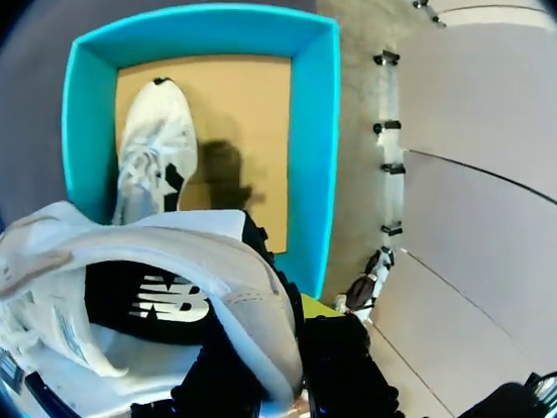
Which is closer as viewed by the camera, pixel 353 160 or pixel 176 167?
pixel 176 167

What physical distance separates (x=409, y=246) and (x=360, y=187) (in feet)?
2.141

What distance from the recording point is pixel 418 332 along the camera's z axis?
1.208 meters

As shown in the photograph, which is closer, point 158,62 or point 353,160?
point 158,62

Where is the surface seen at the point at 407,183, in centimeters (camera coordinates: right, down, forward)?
(90.1, -18.9, 129.4)

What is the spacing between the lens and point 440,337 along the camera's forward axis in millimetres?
989

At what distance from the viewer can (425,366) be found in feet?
3.349

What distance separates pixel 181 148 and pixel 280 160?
164 millimetres

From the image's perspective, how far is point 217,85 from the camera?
274 mm

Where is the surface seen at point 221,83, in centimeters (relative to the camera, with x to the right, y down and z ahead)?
(-8.7, -19.1, 27.4)

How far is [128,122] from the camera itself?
201 millimetres

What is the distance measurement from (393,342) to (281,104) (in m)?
2.036

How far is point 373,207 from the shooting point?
4.766 feet

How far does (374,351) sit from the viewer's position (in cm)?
156.0

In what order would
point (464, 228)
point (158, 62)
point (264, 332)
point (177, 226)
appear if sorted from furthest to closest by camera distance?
1. point (464, 228)
2. point (158, 62)
3. point (177, 226)
4. point (264, 332)

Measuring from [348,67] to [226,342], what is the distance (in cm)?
141.7

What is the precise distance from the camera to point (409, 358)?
120.0 cm

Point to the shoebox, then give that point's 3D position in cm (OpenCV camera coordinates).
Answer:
(313, 120), at (4.3, -11.1, 24.9)
